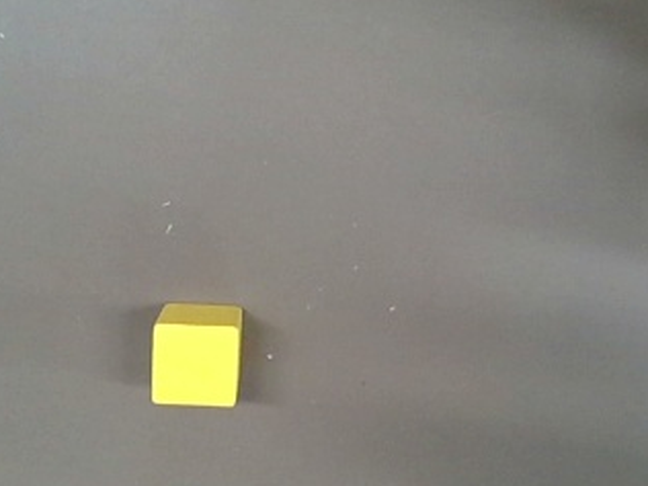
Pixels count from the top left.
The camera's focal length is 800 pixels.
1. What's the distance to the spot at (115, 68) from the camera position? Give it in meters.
Approximately 0.472 m.
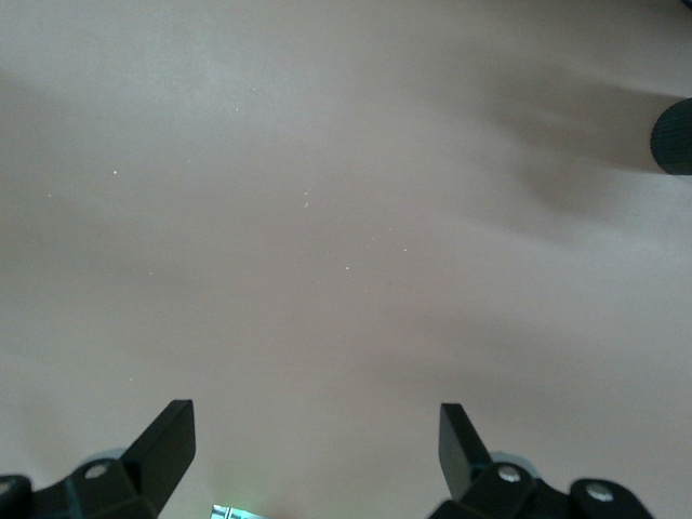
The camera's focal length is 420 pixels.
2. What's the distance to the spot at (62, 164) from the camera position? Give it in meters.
Approximately 0.573 m.
